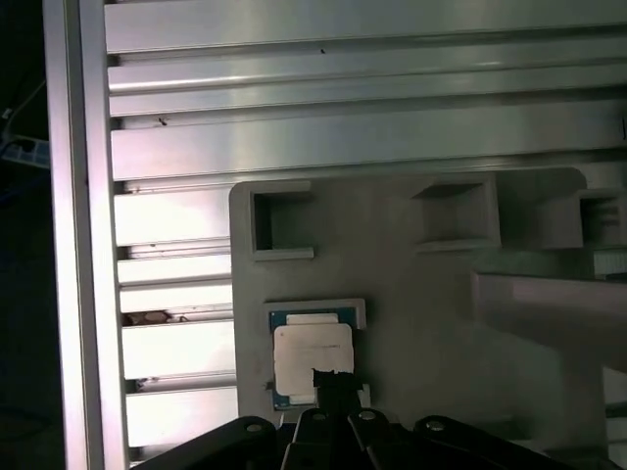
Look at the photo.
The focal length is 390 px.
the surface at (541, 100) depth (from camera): 243 mm.
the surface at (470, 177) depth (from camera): 194 mm.
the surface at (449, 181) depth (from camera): 194 mm.
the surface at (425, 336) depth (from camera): 228 mm.
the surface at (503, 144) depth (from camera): 240 mm.
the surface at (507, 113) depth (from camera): 241 mm.
